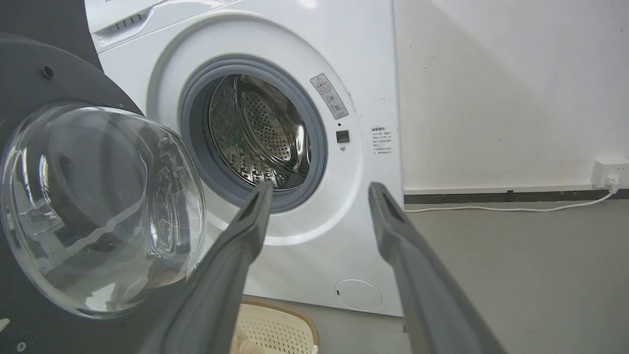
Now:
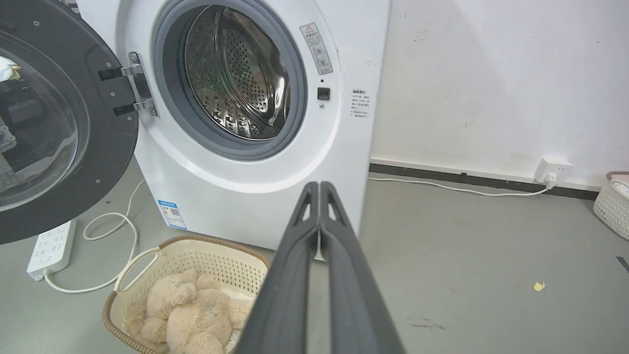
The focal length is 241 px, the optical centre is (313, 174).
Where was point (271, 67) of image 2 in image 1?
[288, 118]
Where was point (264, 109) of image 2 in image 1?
[288, 157]
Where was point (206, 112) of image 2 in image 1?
[233, 169]
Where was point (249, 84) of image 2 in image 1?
[271, 136]
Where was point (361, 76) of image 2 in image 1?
[378, 114]
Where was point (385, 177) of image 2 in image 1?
[423, 207]
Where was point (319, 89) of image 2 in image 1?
[338, 133]
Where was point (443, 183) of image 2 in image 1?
[488, 204]
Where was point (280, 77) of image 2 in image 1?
[298, 126]
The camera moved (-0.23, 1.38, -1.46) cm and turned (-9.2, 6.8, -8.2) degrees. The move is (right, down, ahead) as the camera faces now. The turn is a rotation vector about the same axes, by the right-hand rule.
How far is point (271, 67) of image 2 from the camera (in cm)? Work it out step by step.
Match in image 1: (288, 118)
Lens distortion: small
Without the rotation = (288, 118) rotated by (9.2, -6.8, 8.2) degrees = (268, 68)
Shift in x = 268 − 271 = -3 px, too small to triangulate
Estimated depth ≈ 79.8 cm
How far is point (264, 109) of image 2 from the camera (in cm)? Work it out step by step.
Match in image 1: (288, 157)
Lens distortion: small
Without the rotation = (288, 157) rotated by (9.2, -6.8, 8.2) degrees = (263, 111)
Shift in y = 111 − 109 = 2 px, too small to triangulate
Estimated depth ≈ 87.9 cm
